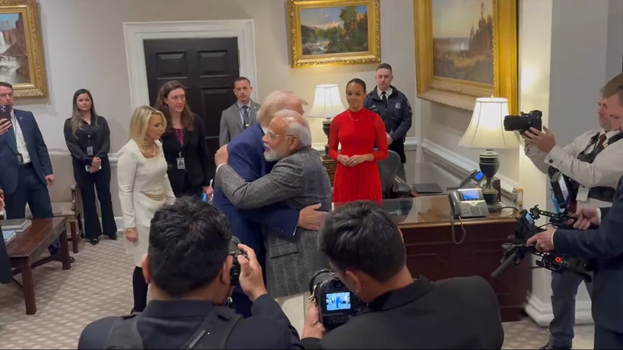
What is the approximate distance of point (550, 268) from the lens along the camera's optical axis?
2598 mm

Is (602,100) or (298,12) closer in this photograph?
(602,100)

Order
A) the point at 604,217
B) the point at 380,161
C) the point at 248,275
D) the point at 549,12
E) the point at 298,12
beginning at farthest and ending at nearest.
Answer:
the point at 298,12
the point at 380,161
the point at 549,12
the point at 604,217
the point at 248,275

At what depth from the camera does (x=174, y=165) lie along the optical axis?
4902 millimetres

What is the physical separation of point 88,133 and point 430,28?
358 cm

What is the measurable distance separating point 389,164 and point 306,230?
279 cm

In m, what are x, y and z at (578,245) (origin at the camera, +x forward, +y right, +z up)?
(2.33, 1.01, -0.27)

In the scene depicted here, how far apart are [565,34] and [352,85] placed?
1791mm

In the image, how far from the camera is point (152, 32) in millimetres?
6453

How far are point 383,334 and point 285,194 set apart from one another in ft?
3.96

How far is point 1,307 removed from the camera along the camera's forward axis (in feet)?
15.6

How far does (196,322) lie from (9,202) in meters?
4.78

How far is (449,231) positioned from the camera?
3.94 m

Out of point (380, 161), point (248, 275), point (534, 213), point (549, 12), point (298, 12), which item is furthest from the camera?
point (298, 12)

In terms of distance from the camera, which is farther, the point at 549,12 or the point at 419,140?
the point at 419,140

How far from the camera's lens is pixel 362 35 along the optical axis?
6.69 metres

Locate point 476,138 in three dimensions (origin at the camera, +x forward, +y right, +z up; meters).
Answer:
(3.86, 1.04, 0.23)

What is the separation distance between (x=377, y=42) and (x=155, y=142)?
11.0 feet

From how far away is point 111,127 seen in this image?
21.7ft

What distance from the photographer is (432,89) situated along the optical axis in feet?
19.9

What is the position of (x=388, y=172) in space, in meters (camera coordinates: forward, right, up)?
(5.40, 0.68, 0.02)

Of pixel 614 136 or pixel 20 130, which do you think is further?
pixel 20 130

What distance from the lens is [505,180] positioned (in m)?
4.36
